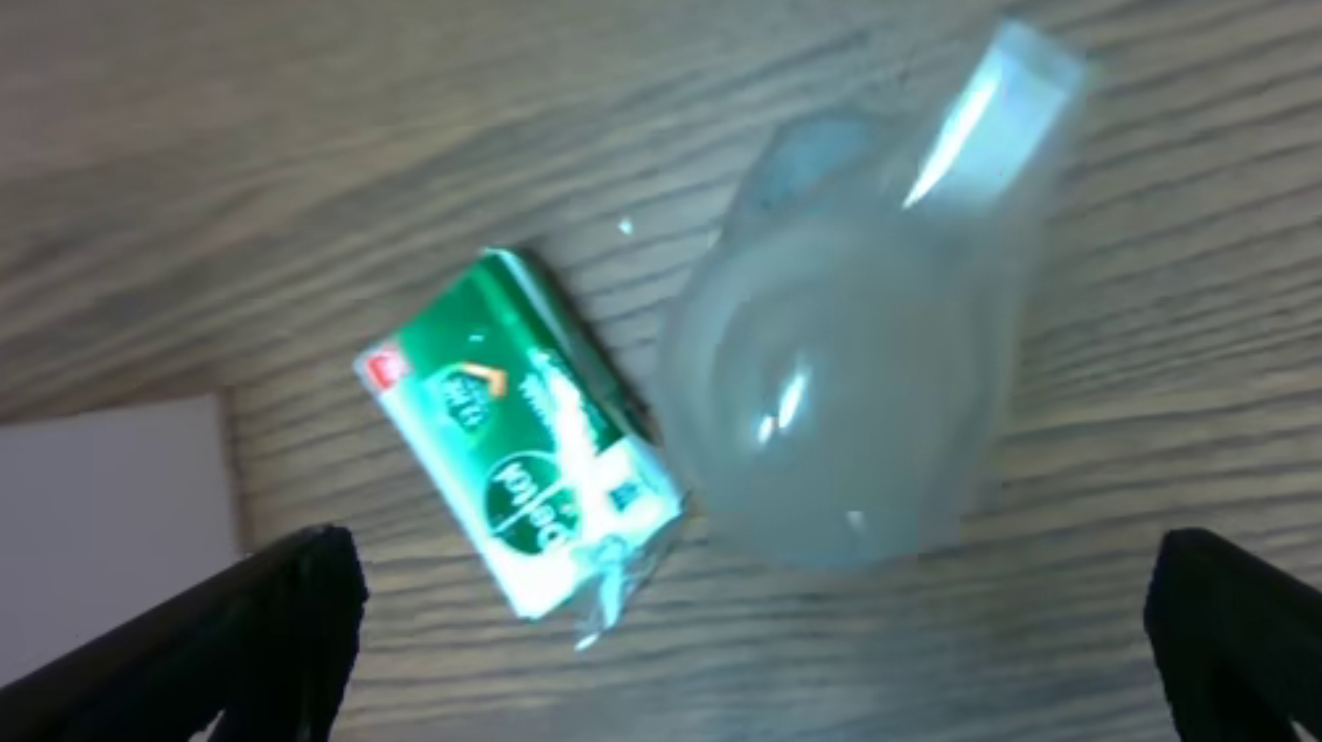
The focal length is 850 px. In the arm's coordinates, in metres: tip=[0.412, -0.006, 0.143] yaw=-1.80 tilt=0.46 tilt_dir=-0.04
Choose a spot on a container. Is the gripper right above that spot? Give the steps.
Container: pixel (69, 559)
Going straight down, the gripper lands at: (793, 398)
Error right in the image ≈ -0.230 m
Error up in the image ≈ -0.058 m
Image right, in the arm's axes = (cos(yaw), sin(yaw)) = (cos(-1.80), sin(-1.80)) = (-0.227, -0.974)
Image up, in the arm's axes = (-sin(yaw), cos(yaw)) = (0.974, -0.227)
Move = error right * image right + error up * image up = -0.230 * (-0.227, -0.974) + (-0.058) * (0.974, -0.227) = (-0.004, 0.237) m
New position = tip + move = (0.412, -0.006) + (-0.004, 0.237) = (0.408, 0.231) m
Distance to move = sqrt((-0.004)^2 + 0.237^2) = 0.237 m
Lined up (within 0.02 m)? 0.237 >= 0.02, so no
